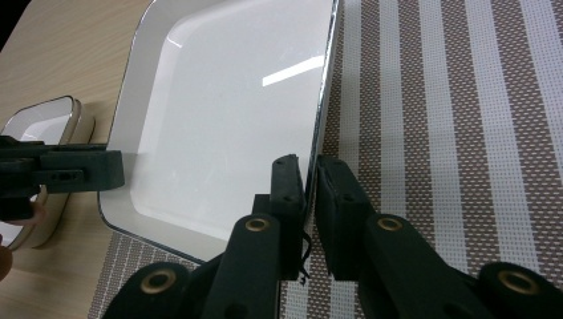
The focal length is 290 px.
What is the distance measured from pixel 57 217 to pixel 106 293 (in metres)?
0.102

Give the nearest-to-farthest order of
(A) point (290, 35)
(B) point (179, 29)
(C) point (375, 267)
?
(C) point (375, 267), (A) point (290, 35), (B) point (179, 29)

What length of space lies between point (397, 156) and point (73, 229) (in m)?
0.266

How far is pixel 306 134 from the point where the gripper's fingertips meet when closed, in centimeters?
2.2

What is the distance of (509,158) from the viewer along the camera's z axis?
124mm

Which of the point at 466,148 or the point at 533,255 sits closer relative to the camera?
the point at 533,255

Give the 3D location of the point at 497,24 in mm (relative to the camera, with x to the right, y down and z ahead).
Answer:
(111, -69, 146)

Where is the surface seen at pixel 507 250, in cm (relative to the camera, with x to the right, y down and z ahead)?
(8.9, 3.6, 11.3)

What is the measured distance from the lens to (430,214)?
129 mm

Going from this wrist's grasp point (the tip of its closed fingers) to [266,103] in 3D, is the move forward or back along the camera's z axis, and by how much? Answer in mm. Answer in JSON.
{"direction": "forward", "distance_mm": 38}

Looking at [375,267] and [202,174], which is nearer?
[375,267]

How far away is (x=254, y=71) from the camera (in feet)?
0.536

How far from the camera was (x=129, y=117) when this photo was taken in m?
0.191

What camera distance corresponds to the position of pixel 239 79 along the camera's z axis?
6.58 inches

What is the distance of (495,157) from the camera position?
0.413 feet

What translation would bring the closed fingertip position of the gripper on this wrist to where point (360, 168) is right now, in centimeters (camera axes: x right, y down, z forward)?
(3.3, -0.2, 4.0)

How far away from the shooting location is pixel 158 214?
0.173 m

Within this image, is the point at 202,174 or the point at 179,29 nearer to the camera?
the point at 202,174

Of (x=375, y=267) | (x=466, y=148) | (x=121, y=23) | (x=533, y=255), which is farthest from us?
(x=121, y=23)

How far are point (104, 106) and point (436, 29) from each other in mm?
305

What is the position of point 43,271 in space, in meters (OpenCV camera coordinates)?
(-0.203, 0.096, 0.244)

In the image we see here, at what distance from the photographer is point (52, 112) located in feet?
1.055

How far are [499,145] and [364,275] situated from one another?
3.91 inches

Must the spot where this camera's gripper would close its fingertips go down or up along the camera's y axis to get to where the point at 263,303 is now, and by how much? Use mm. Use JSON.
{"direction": "down", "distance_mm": 17}

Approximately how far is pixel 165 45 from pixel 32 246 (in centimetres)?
21.3

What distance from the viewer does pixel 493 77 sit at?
0.454 ft
